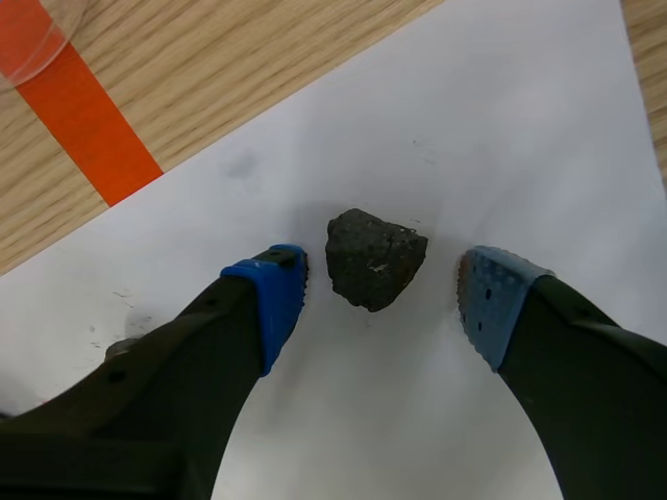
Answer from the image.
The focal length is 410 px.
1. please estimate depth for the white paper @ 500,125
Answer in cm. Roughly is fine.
roughly 10 cm
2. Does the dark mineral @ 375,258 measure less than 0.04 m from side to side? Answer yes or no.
yes
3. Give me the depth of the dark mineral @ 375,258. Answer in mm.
roughly 98 mm
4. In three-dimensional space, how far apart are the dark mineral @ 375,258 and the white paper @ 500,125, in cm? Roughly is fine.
roughly 5 cm
